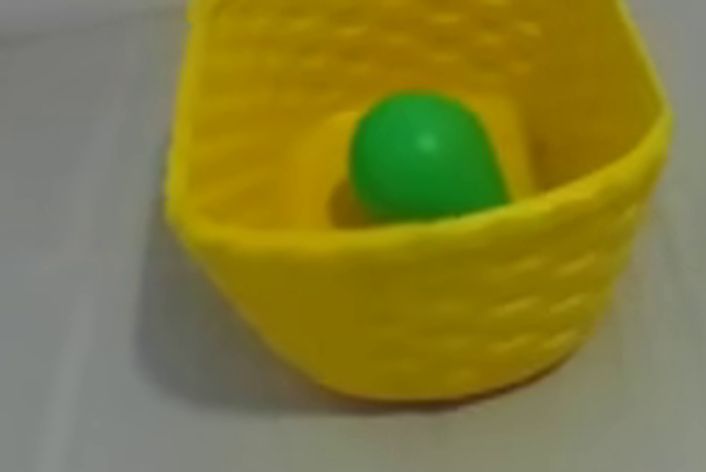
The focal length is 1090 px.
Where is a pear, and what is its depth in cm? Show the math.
Location: (422, 155)
Edges: (350, 164), (492, 148)
Size in the image = √((492 − 350)² + (164 − 148)²) = 143 px
True size ≈ 6.5 cm
Depth = focal length × true size / size in the image = 1090 × 6.5 / 143 = 49.5 cm
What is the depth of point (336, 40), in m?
0.54
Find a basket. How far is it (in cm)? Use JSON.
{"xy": [428, 305], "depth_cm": 40.2}
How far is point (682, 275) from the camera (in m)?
0.52
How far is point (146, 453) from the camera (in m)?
0.48
